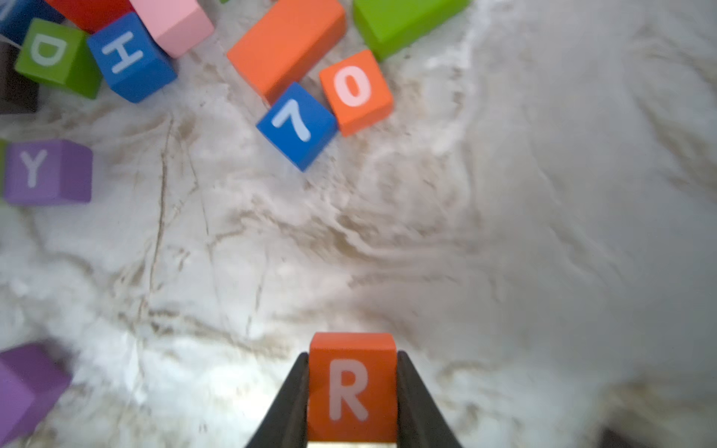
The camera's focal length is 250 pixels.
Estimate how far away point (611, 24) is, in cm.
14.0
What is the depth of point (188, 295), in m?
0.133
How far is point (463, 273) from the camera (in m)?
0.131
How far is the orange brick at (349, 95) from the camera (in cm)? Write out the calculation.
Real span ≈ 2.9 cm
Edge pixels: (330, 105), (384, 80)
Span in the image = sqrt((384 - 330)^2 + (105 - 80)^2) = 60 px
Distance from the camera = focal length * real span / span in the image = 250 * 2.9 / 60 = 12.1 cm
